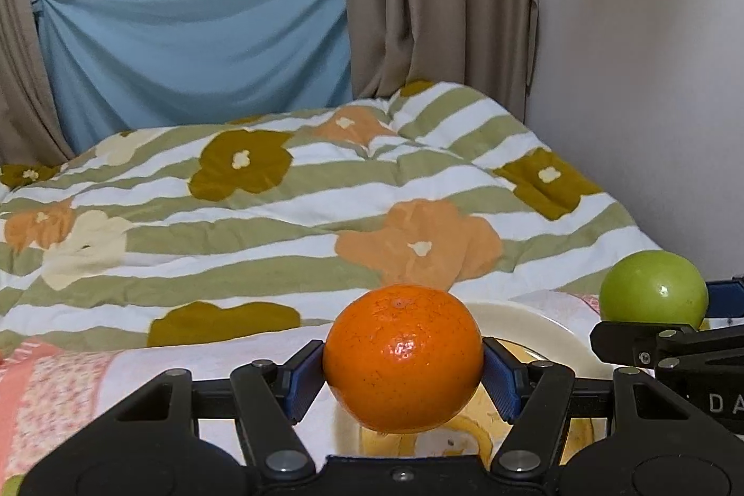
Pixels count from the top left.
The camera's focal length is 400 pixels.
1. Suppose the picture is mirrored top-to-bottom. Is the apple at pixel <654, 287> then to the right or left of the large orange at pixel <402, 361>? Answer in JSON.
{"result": "right"}
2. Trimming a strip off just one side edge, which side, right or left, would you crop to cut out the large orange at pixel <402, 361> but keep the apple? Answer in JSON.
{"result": "left"}
